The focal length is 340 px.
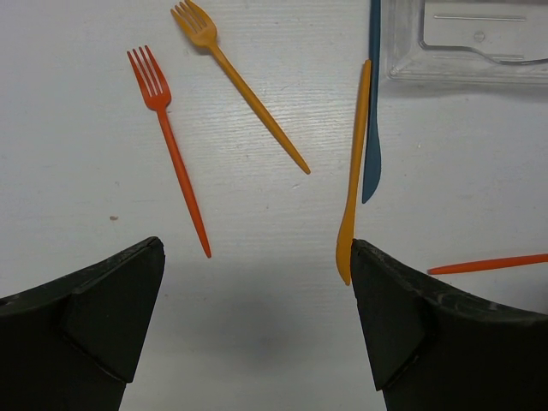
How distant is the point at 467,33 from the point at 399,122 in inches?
3.73

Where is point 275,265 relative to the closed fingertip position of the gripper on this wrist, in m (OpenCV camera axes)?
(0.012, 0.032, 0.138)

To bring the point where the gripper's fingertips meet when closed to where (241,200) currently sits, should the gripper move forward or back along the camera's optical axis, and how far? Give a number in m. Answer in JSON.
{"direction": "forward", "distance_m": 0.136}

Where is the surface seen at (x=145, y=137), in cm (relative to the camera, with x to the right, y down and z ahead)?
(-10.3, -6.0, 28.2)

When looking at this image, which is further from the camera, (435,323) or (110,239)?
(110,239)

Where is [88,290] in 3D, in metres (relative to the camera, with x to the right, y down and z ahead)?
(-0.048, 0.022, 0.089)

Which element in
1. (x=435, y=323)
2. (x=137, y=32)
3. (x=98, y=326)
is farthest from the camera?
(x=137, y=32)

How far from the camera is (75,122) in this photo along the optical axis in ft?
0.922

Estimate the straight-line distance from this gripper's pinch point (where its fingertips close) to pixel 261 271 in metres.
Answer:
0.143

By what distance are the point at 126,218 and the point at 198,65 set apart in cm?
14.3

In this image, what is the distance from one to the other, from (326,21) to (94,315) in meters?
0.282

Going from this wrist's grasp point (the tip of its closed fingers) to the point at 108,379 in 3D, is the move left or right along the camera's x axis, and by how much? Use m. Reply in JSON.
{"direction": "left", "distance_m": 0.043}

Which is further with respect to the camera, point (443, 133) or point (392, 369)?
point (443, 133)

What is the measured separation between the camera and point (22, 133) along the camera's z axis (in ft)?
0.922

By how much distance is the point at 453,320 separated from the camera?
0.213 feet

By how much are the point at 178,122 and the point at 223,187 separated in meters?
0.067

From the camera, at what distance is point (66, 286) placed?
9.0 cm

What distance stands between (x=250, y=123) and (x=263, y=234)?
0.094 meters

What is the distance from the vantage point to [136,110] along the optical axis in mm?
281

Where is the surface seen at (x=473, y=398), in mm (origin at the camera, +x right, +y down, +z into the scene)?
(39, 36, 63)

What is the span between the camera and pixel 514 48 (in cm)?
28.3

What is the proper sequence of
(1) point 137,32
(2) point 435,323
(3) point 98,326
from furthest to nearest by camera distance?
(1) point 137,32 → (3) point 98,326 → (2) point 435,323

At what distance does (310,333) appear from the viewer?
290 millimetres

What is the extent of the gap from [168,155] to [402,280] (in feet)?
0.768

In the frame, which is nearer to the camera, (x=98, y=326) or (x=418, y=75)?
(x=98, y=326)

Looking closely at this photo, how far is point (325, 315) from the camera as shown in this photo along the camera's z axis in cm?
28.9

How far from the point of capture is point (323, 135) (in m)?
0.284
